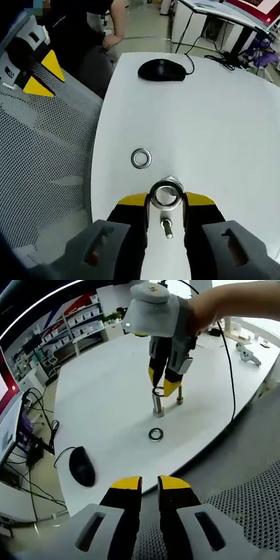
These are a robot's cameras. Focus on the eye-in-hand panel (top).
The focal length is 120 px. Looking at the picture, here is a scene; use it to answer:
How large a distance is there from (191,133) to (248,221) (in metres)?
0.248

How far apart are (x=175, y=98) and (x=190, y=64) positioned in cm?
13.5

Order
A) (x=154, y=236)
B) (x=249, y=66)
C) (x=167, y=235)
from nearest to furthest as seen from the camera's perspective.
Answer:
(x=167, y=235), (x=154, y=236), (x=249, y=66)

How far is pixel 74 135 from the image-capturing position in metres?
0.216

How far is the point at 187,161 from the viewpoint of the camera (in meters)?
0.203

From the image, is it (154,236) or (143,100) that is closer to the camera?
(154,236)

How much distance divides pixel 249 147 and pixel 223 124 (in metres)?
0.084

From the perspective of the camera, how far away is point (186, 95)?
0.786 feet

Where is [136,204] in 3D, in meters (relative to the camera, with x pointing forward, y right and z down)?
(0.082, -0.004, 0.047)

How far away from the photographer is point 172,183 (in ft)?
0.407

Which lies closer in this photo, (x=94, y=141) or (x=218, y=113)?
(x=218, y=113)

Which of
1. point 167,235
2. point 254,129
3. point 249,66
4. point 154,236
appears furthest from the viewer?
point 249,66

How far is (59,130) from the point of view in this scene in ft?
0.613

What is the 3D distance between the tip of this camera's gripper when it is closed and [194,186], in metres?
0.092

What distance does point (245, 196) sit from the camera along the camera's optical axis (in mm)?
164

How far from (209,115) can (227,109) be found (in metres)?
0.055

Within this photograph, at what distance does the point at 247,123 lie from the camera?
0.204m

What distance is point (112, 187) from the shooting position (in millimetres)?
207

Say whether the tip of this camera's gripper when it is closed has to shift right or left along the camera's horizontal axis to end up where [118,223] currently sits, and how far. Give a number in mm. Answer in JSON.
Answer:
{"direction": "left", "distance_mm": 46}

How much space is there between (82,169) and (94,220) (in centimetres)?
10.6

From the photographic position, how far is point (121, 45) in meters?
1.394

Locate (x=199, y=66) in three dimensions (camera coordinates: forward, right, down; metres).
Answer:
(0.264, 0.152, -0.204)

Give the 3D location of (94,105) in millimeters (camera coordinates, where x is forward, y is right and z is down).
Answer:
(253, -102, -75)

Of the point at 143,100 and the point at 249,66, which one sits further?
the point at 249,66

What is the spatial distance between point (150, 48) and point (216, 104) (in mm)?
1566

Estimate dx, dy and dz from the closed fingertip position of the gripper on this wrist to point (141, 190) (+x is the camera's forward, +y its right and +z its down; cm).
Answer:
(7.5, -3.2, 3.0)

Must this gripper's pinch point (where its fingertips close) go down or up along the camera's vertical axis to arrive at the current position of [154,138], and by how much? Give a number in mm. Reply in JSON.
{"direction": "up", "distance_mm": 58}
